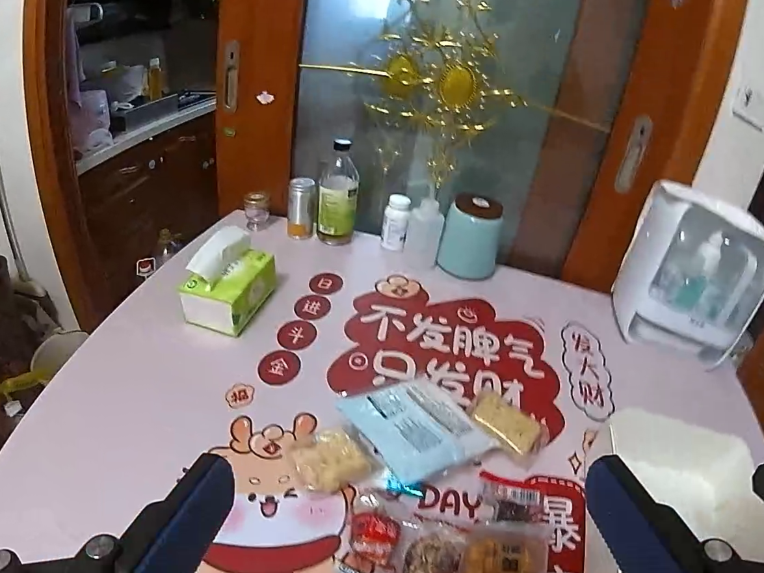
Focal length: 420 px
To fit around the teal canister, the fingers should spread 9.8 centimetres.
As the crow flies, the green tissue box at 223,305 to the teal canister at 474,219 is 42.3 centimetres.
